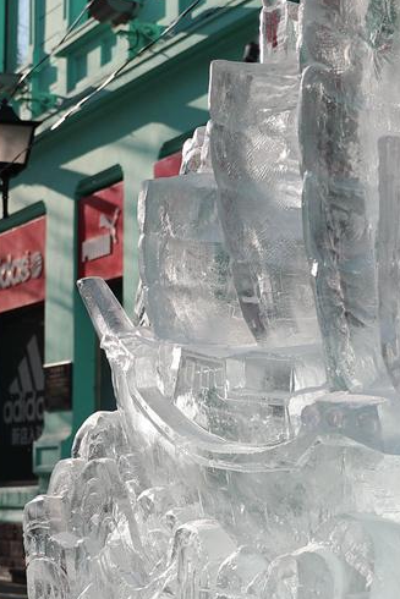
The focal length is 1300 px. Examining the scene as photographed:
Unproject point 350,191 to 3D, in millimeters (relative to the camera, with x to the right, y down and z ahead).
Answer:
(294, -211, 2557)

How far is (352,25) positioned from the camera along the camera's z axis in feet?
8.61

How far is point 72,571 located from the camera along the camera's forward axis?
132 inches

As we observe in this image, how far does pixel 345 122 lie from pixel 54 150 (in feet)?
37.8

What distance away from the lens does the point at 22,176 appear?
47.3 ft

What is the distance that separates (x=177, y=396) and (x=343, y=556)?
941 mm

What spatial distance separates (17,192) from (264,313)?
38.7 ft

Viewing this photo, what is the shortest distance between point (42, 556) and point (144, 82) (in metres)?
9.07

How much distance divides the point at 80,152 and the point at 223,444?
10678 millimetres

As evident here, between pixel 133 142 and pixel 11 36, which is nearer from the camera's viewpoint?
pixel 133 142

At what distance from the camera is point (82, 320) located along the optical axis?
1294 cm

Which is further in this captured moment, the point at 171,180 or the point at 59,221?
the point at 59,221

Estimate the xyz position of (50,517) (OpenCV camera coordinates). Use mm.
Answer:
(-401, 587, 3453)

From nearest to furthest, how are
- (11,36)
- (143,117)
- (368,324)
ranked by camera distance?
(368,324) < (143,117) < (11,36)

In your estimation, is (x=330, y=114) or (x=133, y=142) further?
(x=133, y=142)

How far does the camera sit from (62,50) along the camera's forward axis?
1351 centimetres

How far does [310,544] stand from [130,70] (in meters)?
10.3

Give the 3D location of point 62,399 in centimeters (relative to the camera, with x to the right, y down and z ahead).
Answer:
(-137, 100, 1292)

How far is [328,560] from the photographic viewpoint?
2291 millimetres

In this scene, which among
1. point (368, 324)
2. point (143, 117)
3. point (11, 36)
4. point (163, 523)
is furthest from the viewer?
point (11, 36)

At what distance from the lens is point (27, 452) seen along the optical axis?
46.5 ft

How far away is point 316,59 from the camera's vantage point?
2.56 meters

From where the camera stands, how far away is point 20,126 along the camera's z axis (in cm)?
935
